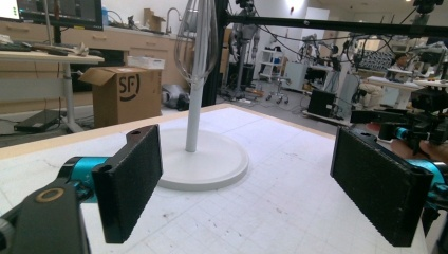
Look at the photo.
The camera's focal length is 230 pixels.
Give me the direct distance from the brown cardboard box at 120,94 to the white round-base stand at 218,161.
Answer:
About 160.5 cm
